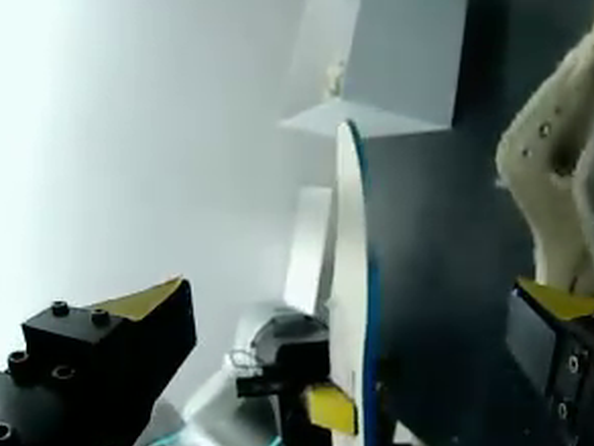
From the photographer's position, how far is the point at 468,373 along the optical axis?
0.381 meters

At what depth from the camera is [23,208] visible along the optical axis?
1491 mm

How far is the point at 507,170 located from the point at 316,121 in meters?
0.446

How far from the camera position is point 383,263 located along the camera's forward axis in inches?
23.78

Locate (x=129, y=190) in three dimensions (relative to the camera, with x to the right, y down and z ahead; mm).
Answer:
(-650, -103, 1575)

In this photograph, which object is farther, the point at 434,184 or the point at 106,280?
the point at 106,280

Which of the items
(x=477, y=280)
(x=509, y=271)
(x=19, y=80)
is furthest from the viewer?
(x=19, y=80)

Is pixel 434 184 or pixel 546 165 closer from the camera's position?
pixel 546 165

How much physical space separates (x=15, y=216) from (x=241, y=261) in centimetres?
95.7

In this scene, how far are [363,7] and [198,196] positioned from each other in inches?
50.85

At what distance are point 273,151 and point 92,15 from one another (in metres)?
0.959

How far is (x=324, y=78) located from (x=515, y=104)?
0.494 m

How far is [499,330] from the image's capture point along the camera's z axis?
0.349 meters

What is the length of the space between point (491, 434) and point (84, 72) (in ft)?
5.695

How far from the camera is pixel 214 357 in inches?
65.85

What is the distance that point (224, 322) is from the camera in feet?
5.496

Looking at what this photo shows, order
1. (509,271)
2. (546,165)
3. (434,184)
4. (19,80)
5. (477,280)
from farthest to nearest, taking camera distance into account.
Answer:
(19,80) > (434,184) > (477,280) > (509,271) > (546,165)

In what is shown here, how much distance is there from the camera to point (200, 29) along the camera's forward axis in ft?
5.166

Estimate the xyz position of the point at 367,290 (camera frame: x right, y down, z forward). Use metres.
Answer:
(0.035, 0.035, 0.220)

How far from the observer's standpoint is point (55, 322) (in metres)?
0.079

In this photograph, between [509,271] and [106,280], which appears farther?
[106,280]

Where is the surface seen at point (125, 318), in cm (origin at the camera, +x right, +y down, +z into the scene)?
(-3.8, 2.2, 8.8)

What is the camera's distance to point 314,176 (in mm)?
1718
